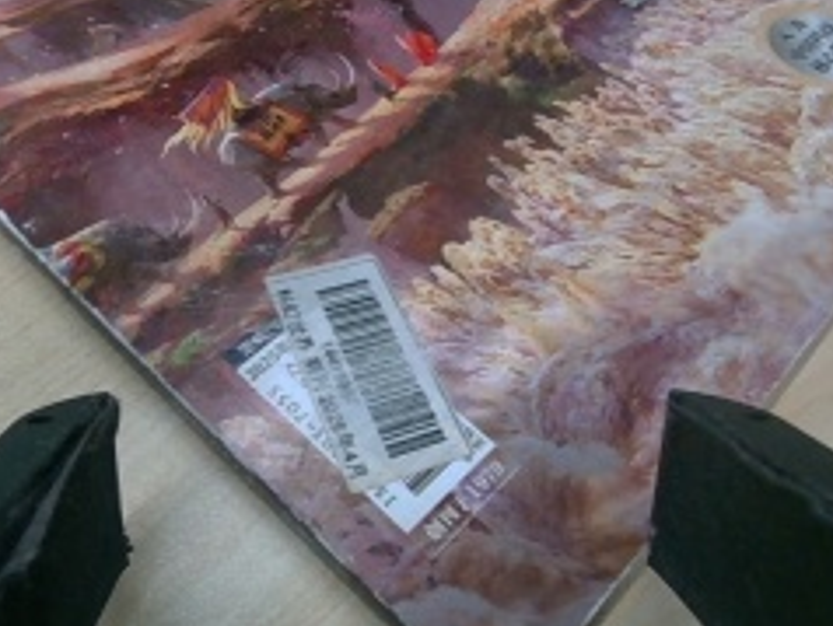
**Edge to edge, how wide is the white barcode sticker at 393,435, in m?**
0.02 m.

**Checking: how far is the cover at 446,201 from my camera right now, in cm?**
14 cm.

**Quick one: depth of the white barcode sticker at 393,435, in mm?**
113 mm.

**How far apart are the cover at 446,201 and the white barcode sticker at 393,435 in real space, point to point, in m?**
0.05 m.

